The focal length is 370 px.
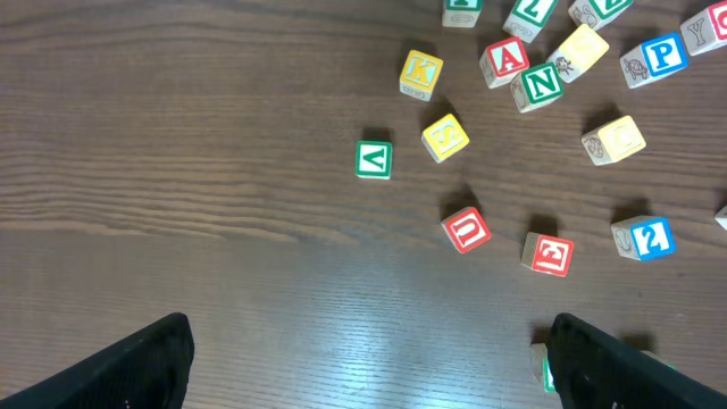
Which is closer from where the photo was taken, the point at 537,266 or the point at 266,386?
the point at 537,266

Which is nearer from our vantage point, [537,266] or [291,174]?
[537,266]

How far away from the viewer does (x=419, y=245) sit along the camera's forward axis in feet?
1.14

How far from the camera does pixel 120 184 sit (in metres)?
0.38

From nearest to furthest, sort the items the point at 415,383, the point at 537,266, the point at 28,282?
the point at 537,266, the point at 415,383, the point at 28,282

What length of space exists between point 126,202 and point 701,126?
551 mm

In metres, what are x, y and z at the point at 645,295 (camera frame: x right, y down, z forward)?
(0.252, 0.082, 0.329)

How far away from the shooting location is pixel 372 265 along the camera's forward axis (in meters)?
0.35

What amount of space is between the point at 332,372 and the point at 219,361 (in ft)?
0.37

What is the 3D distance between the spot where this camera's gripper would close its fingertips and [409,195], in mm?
260

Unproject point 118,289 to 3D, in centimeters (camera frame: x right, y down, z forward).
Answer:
(-25.5, 8.7, 37.6)

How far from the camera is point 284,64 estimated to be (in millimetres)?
360

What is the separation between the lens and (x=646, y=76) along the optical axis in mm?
304

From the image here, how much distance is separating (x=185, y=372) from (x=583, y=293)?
0.34 m

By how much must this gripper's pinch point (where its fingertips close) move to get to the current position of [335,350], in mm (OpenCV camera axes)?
(-29, 107, 260)

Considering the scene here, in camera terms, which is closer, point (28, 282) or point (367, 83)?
point (367, 83)

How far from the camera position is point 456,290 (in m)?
0.34

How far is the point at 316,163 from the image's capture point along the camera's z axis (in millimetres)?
357

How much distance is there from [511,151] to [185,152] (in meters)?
0.32

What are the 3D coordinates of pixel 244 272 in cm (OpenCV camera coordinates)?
(-12.0, 6.6, 36.4)

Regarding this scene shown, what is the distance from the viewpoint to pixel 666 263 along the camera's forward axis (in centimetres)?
32.8

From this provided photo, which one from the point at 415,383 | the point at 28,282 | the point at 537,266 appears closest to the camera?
the point at 537,266

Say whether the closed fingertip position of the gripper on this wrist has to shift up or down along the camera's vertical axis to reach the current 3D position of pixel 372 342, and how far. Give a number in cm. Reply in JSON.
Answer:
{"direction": "down", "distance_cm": 9.8}

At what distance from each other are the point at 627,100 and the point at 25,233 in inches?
24.08

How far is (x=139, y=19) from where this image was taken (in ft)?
1.23

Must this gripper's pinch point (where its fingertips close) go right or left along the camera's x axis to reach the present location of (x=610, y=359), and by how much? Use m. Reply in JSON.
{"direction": "right", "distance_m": 0.047}

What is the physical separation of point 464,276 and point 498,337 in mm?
65
